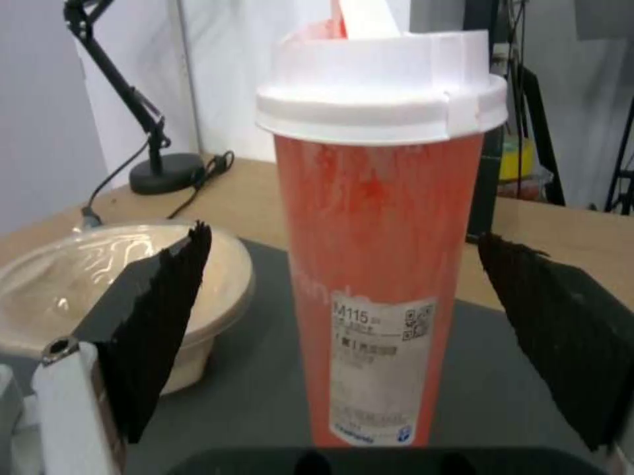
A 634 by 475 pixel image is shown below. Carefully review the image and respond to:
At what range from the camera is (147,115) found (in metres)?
0.635

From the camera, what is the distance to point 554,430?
21.6 centimetres

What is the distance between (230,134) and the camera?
792 mm

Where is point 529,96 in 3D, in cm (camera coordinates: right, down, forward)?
(123.2, -61.0, 185.1)

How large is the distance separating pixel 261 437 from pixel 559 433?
0.664ft

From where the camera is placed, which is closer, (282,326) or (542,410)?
(542,410)

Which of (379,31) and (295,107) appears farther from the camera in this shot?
(379,31)

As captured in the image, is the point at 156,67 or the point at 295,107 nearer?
the point at 295,107

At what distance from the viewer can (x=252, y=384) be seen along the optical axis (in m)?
0.247

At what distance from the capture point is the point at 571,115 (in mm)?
2207

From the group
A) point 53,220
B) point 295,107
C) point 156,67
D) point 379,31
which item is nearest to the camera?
point 295,107

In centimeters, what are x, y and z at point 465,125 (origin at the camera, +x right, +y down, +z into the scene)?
(3.8, -2.1, 8.2)

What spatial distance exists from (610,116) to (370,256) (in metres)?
2.833

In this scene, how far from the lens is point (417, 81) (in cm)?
8.1

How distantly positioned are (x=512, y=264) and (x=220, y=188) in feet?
1.875

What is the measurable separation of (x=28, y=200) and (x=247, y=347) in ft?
3.023

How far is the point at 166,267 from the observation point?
3.51 inches

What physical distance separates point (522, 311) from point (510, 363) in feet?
0.632

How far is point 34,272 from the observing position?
262mm

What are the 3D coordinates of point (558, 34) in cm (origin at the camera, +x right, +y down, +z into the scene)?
(159.9, -100.6, 211.1)

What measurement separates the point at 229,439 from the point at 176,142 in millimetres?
753

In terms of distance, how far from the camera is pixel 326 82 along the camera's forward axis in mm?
88

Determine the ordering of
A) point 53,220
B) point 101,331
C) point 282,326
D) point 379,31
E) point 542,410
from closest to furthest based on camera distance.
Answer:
point 101,331 < point 379,31 < point 542,410 < point 282,326 < point 53,220
